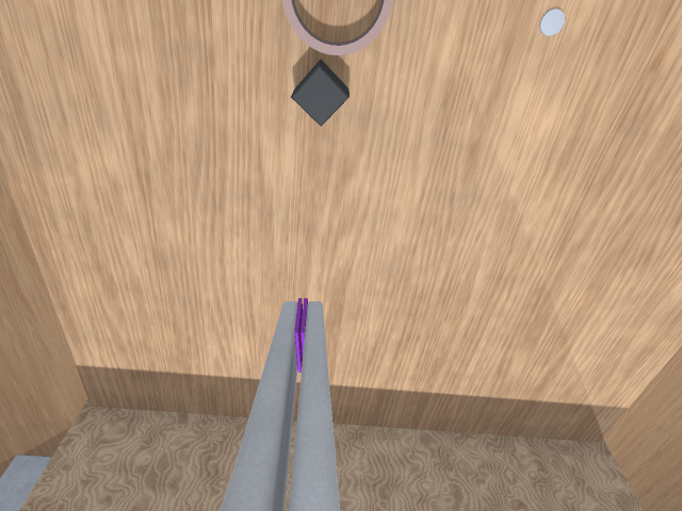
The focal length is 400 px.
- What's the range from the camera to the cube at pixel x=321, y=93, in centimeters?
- 35.2cm
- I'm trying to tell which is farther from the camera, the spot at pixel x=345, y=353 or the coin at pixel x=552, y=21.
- the spot at pixel x=345, y=353
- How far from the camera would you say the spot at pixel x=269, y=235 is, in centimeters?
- 47.8cm
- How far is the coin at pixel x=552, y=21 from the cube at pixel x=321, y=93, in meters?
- 0.213m
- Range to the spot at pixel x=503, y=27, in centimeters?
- 35.6cm
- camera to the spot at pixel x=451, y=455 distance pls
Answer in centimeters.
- 66.6cm
